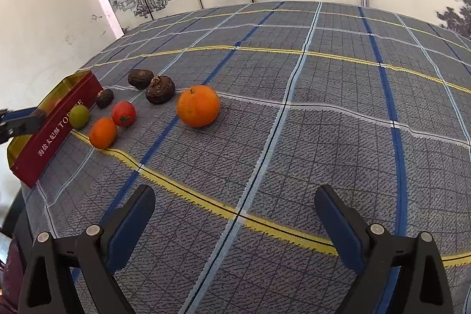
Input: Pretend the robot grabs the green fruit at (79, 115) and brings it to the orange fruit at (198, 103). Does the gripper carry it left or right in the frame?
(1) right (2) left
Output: (1) right
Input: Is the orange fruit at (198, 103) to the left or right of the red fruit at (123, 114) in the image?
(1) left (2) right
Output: (2) right
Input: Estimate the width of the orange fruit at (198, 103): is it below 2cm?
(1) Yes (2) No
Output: (2) No
